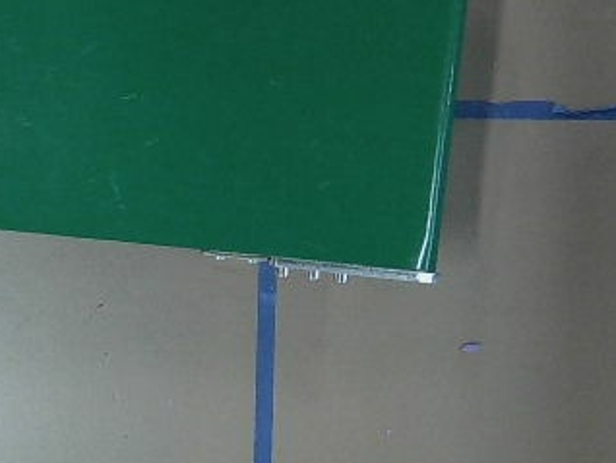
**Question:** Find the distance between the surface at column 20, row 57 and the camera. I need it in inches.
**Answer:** 16.2 in

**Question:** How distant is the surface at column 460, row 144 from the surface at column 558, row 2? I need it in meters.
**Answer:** 0.092 m

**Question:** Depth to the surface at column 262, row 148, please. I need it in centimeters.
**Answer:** 42.2 cm

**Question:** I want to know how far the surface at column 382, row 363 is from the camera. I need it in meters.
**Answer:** 0.506 m

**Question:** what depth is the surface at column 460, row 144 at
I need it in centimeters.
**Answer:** 50.4 cm

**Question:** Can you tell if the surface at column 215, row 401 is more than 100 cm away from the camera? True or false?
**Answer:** False

